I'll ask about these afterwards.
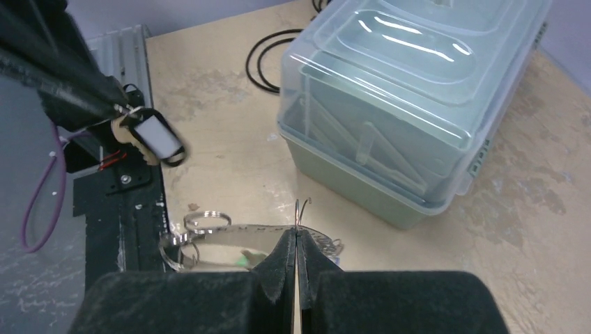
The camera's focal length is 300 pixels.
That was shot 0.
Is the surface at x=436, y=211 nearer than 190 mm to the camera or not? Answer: Nope
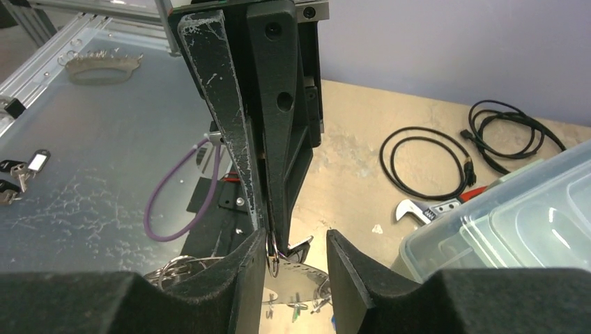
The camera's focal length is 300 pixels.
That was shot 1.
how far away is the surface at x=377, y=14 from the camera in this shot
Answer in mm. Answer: 572 mm
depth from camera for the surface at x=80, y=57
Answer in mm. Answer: 656 mm
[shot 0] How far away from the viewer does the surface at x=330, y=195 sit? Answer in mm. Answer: 436 mm
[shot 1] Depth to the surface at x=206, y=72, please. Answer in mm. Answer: 143 mm
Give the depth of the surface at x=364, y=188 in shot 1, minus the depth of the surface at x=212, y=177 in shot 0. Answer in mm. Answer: 75 mm
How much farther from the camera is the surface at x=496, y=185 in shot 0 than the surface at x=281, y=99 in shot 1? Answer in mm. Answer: 282 mm
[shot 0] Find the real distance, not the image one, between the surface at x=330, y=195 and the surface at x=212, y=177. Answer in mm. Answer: 181 mm
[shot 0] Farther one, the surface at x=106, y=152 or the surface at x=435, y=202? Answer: The surface at x=106, y=152
